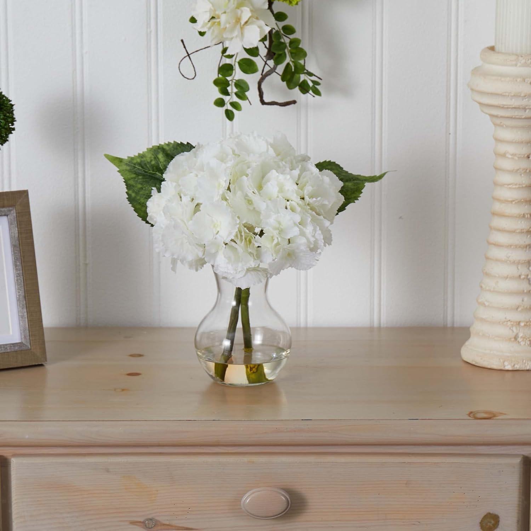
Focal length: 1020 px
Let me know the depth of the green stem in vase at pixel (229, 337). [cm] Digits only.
98.8
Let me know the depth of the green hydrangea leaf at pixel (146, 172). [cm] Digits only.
97.4
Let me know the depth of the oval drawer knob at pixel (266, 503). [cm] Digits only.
90.9
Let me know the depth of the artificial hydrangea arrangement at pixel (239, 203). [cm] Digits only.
89.8
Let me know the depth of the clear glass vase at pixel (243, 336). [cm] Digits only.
99.0
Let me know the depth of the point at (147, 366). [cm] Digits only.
104.8
